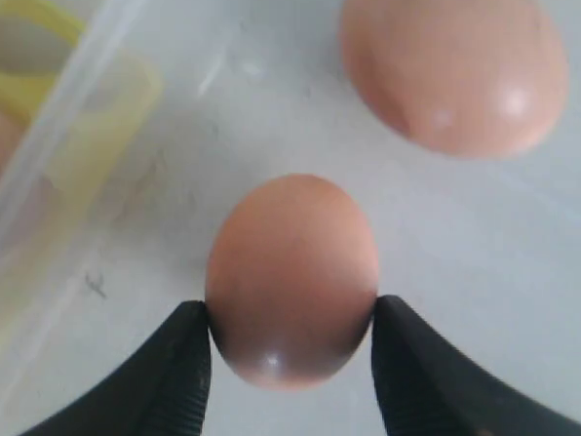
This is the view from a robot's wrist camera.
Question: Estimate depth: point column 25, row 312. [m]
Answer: 0.155

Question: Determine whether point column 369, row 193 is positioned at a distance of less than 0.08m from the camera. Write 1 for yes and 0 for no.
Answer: 0

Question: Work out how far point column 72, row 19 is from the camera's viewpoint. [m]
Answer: 0.144

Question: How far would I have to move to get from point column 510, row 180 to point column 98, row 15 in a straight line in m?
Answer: 0.133

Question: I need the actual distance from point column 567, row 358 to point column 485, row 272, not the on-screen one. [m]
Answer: 0.037

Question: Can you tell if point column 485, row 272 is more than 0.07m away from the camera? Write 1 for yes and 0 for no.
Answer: 1

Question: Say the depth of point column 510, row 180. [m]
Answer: 0.144

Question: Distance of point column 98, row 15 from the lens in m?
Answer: 0.145

